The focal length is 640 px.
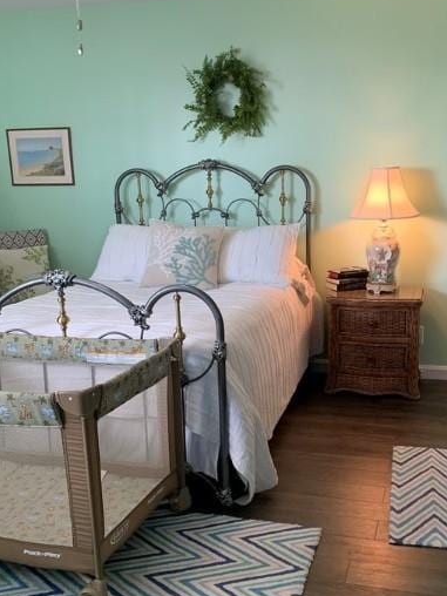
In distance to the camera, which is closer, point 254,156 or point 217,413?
point 217,413

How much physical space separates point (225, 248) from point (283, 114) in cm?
97

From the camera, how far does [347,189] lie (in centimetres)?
412

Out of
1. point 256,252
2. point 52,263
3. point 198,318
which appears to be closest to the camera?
point 198,318

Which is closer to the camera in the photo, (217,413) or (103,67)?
(217,413)

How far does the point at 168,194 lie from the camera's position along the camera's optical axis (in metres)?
4.47

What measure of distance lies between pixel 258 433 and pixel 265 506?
0.30 meters

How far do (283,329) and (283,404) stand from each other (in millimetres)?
393

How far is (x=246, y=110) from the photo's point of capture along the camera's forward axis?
4138 millimetres

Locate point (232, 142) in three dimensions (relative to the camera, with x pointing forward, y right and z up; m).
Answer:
(4.29, 0.07, 1.02)

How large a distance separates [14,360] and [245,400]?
3.00 ft

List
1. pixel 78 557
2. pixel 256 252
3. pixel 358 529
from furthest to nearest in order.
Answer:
pixel 256 252, pixel 358 529, pixel 78 557

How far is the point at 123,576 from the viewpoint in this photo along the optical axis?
7.01 ft

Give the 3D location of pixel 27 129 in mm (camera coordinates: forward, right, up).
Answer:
(4754, -1393, 1194)

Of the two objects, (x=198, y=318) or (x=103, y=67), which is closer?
(x=198, y=318)

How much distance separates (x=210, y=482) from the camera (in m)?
2.62

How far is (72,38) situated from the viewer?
4.51 metres

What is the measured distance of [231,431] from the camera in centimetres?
252

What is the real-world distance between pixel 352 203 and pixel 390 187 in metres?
0.40

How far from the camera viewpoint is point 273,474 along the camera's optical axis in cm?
262

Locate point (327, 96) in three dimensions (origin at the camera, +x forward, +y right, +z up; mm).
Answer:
(4070, 657, 1255)

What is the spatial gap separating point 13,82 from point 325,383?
3.03 meters

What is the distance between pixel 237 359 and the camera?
2658 millimetres
